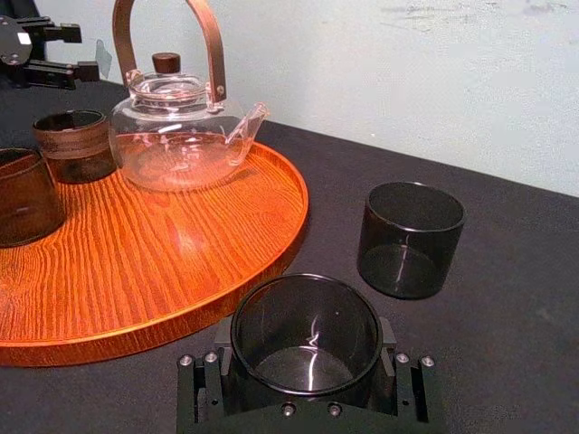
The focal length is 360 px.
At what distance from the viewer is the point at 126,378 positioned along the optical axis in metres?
0.197

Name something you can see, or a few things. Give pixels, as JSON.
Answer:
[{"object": "glass", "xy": [307, 313]}]

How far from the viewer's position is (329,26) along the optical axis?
0.454m

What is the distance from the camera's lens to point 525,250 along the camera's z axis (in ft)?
0.972

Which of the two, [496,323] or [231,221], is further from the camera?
[231,221]

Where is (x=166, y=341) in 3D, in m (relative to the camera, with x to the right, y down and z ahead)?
(-0.076, 0.072, 0.216)

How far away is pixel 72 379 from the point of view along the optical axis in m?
0.196

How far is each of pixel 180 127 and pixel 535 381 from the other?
0.329 m

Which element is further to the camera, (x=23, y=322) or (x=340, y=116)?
(x=340, y=116)

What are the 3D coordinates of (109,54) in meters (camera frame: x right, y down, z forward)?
(-0.392, -0.363, 0.762)

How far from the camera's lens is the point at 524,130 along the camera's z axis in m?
0.382

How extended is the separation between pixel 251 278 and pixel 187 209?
132mm

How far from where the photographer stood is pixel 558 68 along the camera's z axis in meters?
0.343

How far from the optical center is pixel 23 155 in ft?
1.020

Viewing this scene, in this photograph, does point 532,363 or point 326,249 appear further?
point 326,249

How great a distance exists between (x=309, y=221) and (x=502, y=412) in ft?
0.661

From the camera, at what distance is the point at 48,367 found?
0.202 metres

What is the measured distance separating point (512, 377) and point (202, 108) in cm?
32.0
